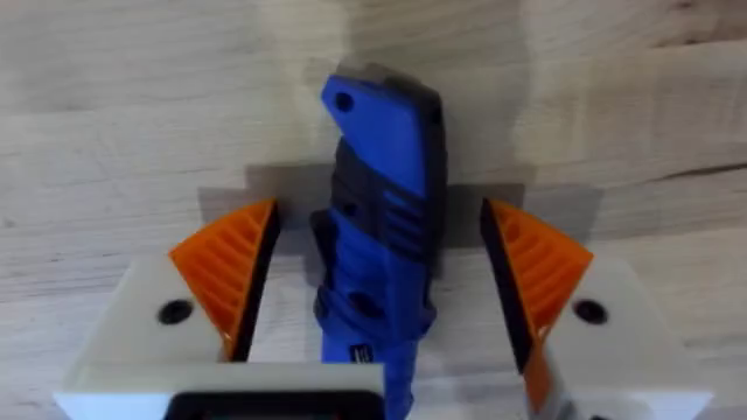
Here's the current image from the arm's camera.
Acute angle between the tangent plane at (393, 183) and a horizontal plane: 5°
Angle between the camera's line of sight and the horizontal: 63°
